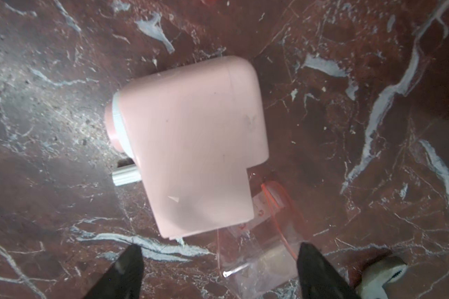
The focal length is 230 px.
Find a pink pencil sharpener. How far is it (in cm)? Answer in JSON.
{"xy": [191, 145], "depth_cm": 10.6}
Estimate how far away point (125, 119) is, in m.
0.101
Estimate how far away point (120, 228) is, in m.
0.180
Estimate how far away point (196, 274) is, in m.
0.204
